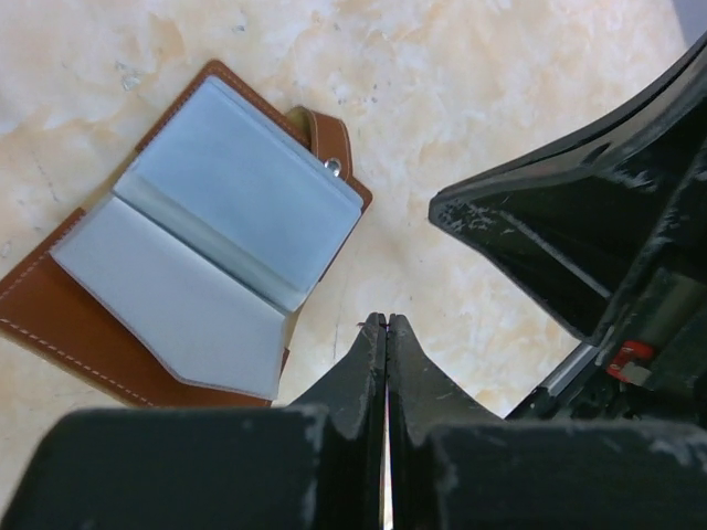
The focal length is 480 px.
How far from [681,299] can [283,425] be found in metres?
0.118

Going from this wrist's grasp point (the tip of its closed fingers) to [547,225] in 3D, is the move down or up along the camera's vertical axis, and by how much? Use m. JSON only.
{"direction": "up", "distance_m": 0.032}

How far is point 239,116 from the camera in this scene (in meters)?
0.220

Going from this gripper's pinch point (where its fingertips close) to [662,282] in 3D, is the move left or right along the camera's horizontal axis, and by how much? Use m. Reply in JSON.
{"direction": "right", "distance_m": 0.067}

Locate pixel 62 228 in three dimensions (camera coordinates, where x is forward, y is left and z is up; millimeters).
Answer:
(190, 111, 14)

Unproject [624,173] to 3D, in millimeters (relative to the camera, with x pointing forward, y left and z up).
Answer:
(114, -68, 23)

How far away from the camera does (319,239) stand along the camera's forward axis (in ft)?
0.774

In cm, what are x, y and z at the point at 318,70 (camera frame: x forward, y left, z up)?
(25.3, 1.8, 10.3)

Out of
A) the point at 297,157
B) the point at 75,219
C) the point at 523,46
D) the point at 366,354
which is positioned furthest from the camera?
the point at 523,46

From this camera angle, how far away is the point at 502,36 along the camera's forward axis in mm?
311

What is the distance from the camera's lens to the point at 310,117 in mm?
236

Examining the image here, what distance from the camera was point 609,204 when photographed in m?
0.130

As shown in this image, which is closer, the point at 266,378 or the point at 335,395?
the point at 335,395

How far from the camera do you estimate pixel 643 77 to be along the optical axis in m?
0.381

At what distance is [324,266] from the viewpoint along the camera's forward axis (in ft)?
0.775

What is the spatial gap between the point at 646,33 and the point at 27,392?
48.9cm

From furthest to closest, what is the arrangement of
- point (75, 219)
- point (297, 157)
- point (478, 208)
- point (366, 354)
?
point (297, 157)
point (75, 219)
point (478, 208)
point (366, 354)

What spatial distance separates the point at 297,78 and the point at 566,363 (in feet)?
0.855

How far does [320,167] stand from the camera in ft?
0.781

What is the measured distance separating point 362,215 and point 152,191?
0.106 metres

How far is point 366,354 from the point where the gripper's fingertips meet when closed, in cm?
4.2

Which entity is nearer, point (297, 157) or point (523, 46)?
point (297, 157)

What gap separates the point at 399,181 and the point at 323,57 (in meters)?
0.078

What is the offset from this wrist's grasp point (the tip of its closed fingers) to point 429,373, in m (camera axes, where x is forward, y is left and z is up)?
(-0.053, -0.004, -0.003)

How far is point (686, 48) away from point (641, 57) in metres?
0.074

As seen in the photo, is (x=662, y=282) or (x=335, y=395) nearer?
(x=335, y=395)

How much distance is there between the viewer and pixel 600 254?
0.141 meters
